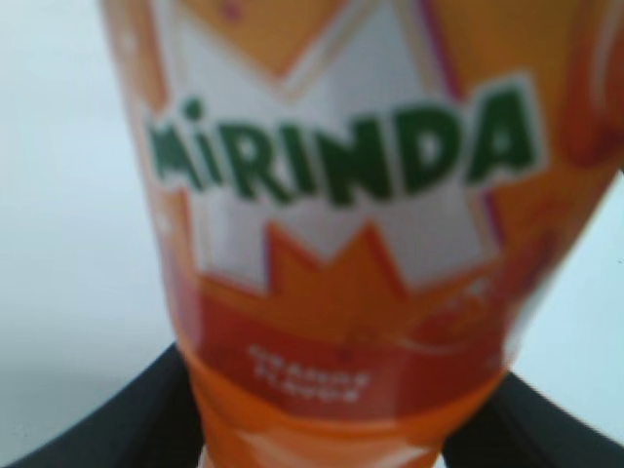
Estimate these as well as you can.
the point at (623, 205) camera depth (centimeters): 24.5
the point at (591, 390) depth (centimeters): 17.0
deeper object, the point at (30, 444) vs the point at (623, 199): point at (623, 199)
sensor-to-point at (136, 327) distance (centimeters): 18.1
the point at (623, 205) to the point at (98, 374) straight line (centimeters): 25.2
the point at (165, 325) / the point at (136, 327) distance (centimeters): 1.1
